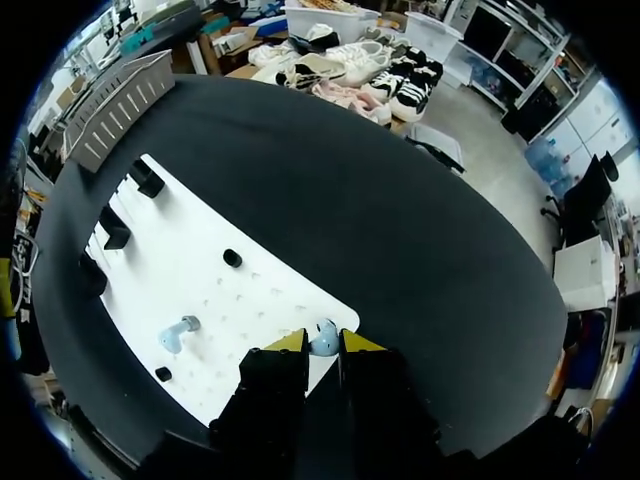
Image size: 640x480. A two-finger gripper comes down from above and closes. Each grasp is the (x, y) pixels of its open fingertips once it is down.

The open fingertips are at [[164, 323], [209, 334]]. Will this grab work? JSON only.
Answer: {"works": true}

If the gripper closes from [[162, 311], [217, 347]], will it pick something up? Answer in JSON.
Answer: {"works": true}

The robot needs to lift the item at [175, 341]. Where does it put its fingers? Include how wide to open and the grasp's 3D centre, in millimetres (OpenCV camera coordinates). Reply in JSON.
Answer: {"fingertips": [[168, 323], [205, 340]], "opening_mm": 36, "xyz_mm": [-102, 59, 122]}

